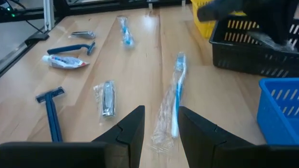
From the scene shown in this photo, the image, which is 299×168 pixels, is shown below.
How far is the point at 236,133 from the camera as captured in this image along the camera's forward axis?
18.3cm

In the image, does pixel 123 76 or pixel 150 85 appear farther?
pixel 123 76

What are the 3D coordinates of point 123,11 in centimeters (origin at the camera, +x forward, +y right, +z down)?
(51.9, -8.7, -24.3)

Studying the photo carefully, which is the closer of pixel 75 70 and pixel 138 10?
pixel 75 70

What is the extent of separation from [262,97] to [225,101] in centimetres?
5.8

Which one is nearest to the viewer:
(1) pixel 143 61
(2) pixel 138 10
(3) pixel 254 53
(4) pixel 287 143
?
(4) pixel 287 143

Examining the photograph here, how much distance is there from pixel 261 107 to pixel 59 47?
42.2 cm

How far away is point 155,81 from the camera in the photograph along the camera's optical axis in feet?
0.85

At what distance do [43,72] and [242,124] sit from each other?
0.36m

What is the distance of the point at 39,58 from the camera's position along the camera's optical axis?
0.35m

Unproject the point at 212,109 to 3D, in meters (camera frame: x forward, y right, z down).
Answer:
(0.211, 0.085, 0.034)

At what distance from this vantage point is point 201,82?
0.25 metres

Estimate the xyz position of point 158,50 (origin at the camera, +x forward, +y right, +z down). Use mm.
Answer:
(327, 19, -70)

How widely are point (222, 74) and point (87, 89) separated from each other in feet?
0.74

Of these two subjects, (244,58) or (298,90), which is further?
(244,58)

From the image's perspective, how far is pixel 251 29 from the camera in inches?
11.43

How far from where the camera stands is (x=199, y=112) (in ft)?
0.69

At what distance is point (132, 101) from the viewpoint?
234 millimetres

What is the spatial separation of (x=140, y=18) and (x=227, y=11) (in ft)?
1.08

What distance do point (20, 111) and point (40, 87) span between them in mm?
53

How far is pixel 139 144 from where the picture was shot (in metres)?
0.08

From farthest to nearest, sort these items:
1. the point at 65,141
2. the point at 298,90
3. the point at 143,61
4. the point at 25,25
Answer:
the point at 25,25 > the point at 143,61 > the point at 65,141 > the point at 298,90

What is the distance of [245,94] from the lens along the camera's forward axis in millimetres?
223
